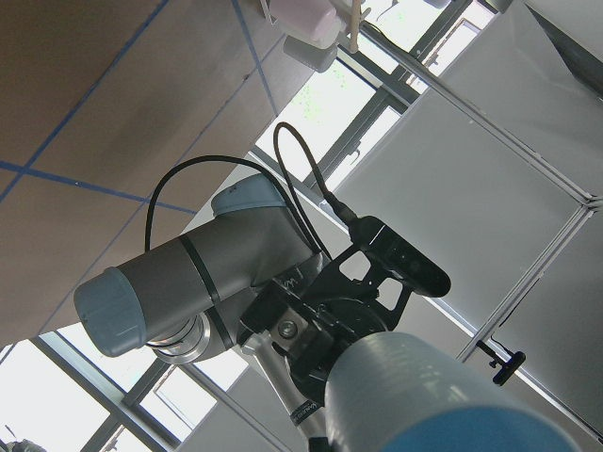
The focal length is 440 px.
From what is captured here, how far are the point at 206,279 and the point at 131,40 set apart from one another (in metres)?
0.364

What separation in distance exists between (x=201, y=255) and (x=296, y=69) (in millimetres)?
918

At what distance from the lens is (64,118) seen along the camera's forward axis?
578mm

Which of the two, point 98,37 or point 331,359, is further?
point 98,37

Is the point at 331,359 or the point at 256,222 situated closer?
the point at 331,359

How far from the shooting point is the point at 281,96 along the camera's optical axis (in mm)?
1267

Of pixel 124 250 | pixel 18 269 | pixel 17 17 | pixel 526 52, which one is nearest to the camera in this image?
pixel 17 17

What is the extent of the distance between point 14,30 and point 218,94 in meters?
0.503

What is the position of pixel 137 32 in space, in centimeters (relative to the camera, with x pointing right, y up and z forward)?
(-22.0, 26.1, 58.3)

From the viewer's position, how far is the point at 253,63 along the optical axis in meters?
0.958

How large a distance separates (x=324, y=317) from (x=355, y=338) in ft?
0.090

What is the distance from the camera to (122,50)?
1.913 ft

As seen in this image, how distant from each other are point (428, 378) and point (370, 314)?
17.2cm

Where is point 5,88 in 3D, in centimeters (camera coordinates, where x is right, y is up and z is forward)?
(-31.8, 15.1, 46.7)

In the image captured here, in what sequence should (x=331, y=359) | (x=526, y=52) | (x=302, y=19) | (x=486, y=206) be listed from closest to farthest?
(x=331, y=359) → (x=302, y=19) → (x=486, y=206) → (x=526, y=52)

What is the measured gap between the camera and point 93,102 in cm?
60.6

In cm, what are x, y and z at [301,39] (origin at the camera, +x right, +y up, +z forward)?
(0.0, 30.9, 71.4)

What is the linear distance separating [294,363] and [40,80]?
0.462 m

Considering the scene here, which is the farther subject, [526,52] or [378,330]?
[526,52]

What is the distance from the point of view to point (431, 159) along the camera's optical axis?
2547 mm

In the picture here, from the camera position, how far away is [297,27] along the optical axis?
0.676m

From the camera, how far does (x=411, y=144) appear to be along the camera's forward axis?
2562mm

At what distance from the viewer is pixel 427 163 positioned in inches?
100.30
